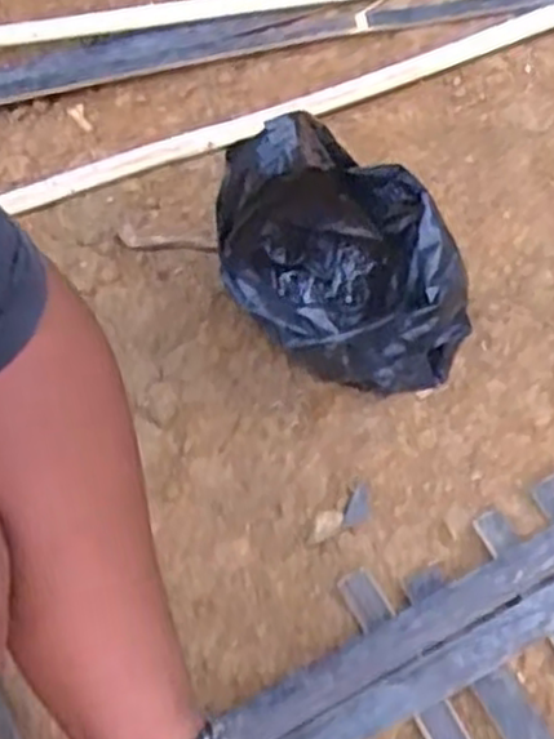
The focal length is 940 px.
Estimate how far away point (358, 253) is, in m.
0.58
